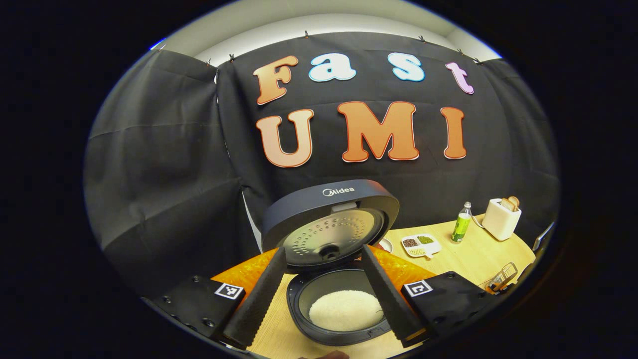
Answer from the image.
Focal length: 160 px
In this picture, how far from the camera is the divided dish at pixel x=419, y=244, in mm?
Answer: The depth is 525 mm.
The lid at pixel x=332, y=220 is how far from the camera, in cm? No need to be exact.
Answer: 23 cm.
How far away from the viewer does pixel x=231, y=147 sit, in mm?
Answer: I'd say 858 mm.
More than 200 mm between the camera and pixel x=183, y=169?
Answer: yes
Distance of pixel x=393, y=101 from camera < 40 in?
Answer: yes
